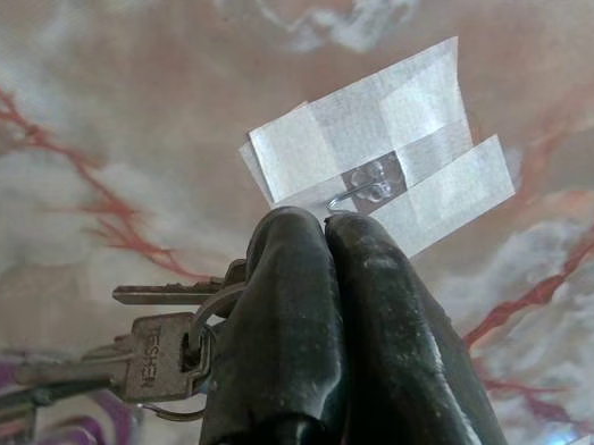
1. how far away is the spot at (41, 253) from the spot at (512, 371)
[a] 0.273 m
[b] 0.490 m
[a]
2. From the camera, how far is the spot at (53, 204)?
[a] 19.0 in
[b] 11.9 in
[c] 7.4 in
[c]
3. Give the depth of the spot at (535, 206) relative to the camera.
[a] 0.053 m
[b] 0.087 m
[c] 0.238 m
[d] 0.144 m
[c]
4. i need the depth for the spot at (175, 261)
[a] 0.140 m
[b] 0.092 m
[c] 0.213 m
[c]
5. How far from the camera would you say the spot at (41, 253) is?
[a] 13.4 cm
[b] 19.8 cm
[b]
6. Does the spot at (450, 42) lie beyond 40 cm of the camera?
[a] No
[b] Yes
[a]
